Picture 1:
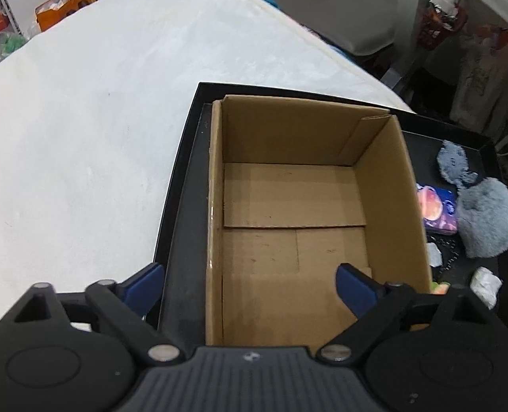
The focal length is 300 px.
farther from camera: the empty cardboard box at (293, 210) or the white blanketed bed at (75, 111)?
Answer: the white blanketed bed
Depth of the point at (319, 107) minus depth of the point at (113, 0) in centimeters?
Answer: -20.3 cm
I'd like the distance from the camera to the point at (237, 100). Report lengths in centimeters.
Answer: 20.5 cm
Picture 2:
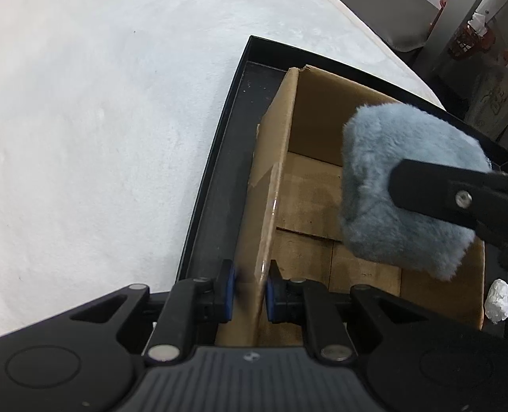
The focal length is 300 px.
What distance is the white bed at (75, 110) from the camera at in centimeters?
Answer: 21.4 cm
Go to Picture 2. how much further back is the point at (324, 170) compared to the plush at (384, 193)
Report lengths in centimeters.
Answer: 12.7 cm
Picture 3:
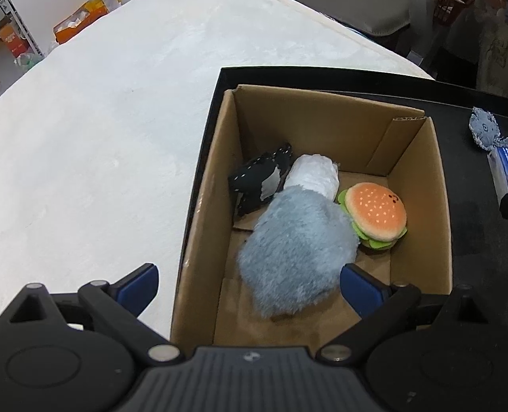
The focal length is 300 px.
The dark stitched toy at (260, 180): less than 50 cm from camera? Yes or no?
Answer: yes
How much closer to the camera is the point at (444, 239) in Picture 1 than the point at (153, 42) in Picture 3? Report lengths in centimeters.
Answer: 11.4 cm
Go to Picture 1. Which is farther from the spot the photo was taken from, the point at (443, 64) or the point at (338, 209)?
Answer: the point at (443, 64)
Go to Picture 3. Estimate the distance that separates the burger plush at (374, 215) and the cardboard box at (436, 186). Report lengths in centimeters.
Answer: 5.1 cm
